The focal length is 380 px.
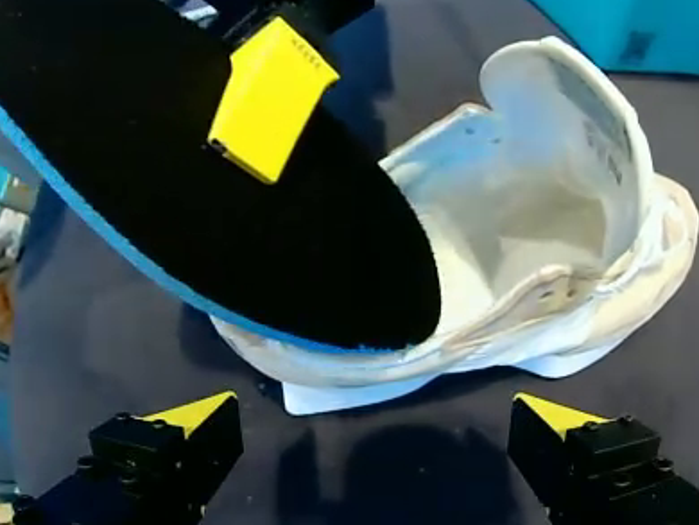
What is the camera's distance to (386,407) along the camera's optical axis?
199 mm

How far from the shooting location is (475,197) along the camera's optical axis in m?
0.156

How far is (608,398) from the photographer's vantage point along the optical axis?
17.9 cm

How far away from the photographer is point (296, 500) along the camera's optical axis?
182mm

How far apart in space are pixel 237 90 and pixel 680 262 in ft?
0.743

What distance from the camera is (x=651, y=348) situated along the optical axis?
0.606ft

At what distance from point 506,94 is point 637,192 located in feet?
0.195

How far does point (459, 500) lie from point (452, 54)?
0.368m

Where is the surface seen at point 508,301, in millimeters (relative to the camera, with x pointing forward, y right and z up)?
(105, 47, -12)

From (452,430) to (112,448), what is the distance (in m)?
0.173

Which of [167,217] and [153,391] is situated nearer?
[167,217]

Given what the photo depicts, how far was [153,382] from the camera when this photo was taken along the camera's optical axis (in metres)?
0.222

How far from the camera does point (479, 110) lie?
0.417ft

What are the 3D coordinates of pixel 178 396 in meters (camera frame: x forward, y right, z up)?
(0.216, -0.112, -0.086)

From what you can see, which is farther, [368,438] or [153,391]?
[153,391]

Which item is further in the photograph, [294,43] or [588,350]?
[588,350]

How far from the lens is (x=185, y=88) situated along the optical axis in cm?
7.8
